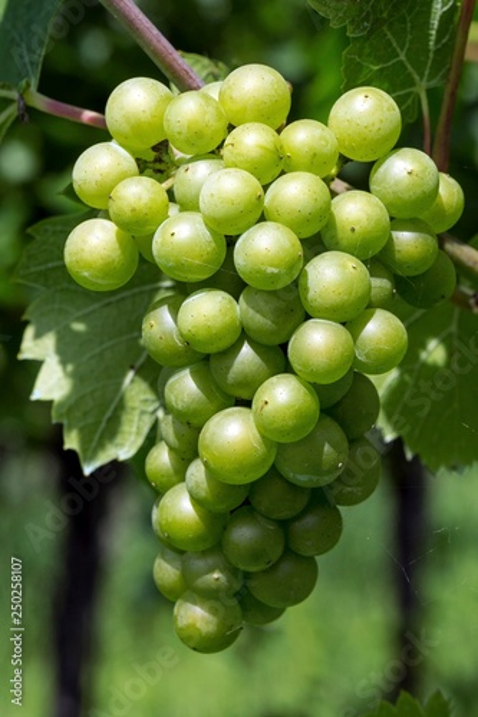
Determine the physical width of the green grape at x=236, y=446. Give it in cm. Roughly 1.6cm
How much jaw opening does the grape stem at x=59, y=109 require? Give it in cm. Roughly 0.4cm
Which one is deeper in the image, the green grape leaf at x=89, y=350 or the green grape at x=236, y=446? The green grape leaf
